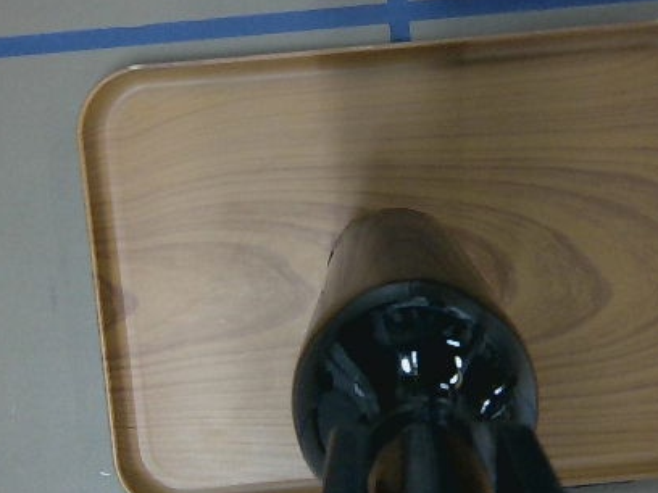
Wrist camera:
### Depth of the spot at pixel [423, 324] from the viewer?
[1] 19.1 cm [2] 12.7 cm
[1] 19.1 cm

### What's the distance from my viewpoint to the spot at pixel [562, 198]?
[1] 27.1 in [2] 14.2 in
[2] 14.2 in

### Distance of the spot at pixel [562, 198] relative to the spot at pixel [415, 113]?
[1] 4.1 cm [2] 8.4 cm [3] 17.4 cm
[2] 8.4 cm

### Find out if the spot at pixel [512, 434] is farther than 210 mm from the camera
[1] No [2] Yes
[1] No

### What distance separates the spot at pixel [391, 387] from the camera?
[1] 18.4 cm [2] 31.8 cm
[1] 18.4 cm

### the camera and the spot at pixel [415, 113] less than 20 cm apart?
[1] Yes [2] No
[2] No

